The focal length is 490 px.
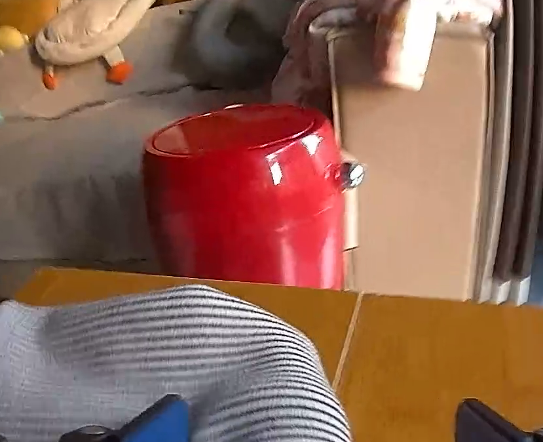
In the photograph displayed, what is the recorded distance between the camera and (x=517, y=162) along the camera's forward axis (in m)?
0.842

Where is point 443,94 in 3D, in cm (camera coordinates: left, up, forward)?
(-23.7, 18.5, 64.4)

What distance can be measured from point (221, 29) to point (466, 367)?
120.8 centimetres

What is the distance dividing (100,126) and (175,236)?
0.665 m

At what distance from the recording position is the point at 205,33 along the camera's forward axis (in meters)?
1.247

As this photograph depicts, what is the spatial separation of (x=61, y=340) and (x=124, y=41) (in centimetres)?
144.0

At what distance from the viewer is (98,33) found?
137.8 cm

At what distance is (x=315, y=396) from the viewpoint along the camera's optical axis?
0.155 m

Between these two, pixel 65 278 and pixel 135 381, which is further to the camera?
pixel 65 278

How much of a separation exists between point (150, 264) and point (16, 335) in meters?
0.803

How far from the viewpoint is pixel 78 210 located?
0.953 metres

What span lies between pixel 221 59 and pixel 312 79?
558 mm

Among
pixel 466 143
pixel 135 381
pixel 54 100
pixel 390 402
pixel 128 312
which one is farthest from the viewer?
pixel 54 100

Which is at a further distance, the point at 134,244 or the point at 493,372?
the point at 134,244

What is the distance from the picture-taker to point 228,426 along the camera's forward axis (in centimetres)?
14.2

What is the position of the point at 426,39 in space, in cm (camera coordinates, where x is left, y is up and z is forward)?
(-20.1, 25.2, 60.4)

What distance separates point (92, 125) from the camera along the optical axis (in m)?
1.113

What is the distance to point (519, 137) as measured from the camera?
820 millimetres

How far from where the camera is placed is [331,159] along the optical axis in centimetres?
55.4

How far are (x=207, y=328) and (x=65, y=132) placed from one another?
109.4cm

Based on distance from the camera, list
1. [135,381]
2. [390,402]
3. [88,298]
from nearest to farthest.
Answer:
[135,381] < [390,402] < [88,298]

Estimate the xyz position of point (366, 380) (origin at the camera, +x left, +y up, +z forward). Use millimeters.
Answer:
(-47, -79, 231)

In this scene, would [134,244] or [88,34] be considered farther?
[88,34]
